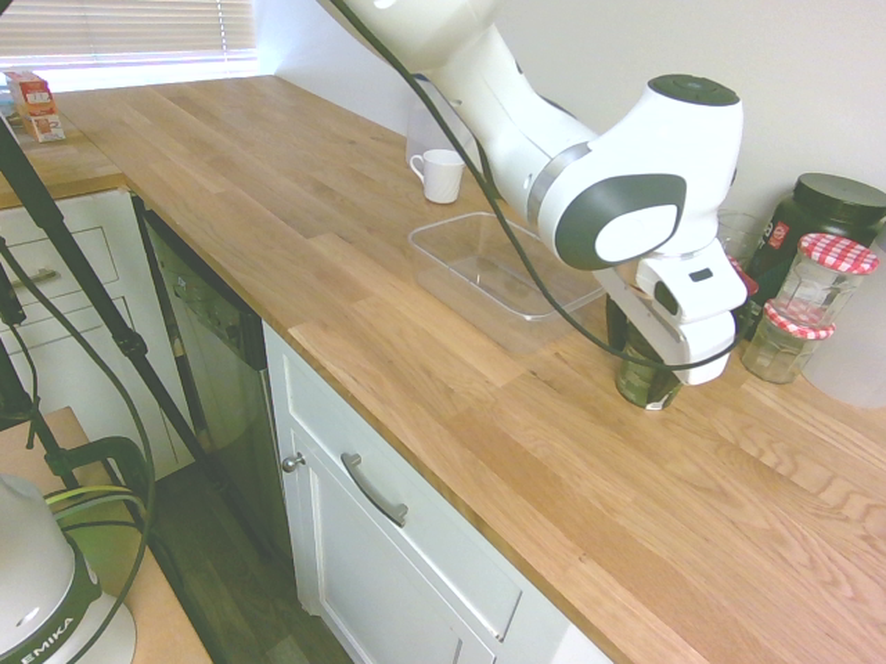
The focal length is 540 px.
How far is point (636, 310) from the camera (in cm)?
57.3
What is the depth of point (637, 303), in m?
0.566
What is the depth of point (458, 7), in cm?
27.0
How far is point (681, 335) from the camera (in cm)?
50.6
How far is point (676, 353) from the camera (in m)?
0.519
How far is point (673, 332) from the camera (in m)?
0.515
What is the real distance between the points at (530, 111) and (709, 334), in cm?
24.9
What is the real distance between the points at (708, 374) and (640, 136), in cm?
23.3
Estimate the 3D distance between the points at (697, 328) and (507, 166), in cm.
22.0
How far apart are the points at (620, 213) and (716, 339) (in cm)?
16.7
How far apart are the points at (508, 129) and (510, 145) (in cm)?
1.4
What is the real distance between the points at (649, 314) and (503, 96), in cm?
26.1
